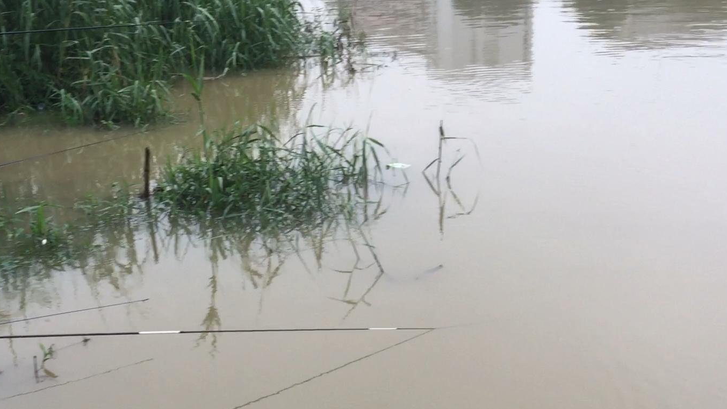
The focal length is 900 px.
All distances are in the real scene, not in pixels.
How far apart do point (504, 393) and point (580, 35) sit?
261 inches

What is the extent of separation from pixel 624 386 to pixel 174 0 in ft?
17.2

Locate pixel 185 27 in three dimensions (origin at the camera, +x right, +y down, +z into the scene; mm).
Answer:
(-1445, -1433, 7279)

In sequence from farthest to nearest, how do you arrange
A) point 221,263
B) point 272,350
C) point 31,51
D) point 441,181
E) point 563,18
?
point 563,18 → point 31,51 → point 441,181 → point 221,263 → point 272,350

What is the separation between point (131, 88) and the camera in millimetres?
6321

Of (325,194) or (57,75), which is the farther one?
(57,75)

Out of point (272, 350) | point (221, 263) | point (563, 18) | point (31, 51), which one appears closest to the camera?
point (272, 350)

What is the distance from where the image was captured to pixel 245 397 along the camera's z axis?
10.6 feet

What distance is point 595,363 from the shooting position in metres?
3.40

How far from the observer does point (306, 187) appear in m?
4.91

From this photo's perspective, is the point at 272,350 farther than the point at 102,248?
No

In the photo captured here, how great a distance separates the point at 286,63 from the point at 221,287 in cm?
426

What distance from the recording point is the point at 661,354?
347 cm

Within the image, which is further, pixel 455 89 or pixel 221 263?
pixel 455 89

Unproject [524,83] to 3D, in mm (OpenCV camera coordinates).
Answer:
(1319, -996, 7473)

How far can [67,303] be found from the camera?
3887 mm

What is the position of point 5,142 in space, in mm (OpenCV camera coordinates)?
(-2413, -419, 5995)

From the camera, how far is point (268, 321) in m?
3.80

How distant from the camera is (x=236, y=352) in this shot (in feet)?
11.6

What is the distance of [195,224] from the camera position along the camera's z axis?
4.73 m

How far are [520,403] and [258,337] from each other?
1.10 m

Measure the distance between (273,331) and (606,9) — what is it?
8.14m

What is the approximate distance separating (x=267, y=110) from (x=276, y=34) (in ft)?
3.98
